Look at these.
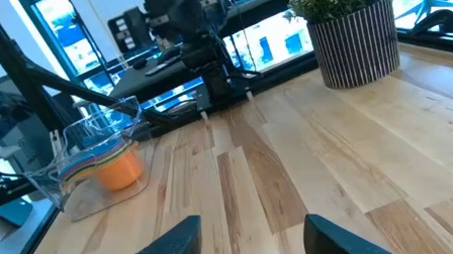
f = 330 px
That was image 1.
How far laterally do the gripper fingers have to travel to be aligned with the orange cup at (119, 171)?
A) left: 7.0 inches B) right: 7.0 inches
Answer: A
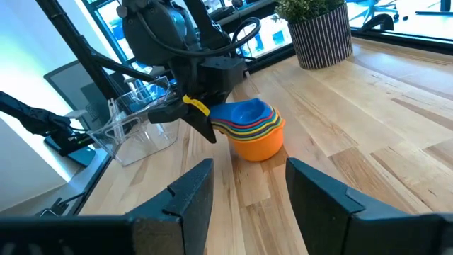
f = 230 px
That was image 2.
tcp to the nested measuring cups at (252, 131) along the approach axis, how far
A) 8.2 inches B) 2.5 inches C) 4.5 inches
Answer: A
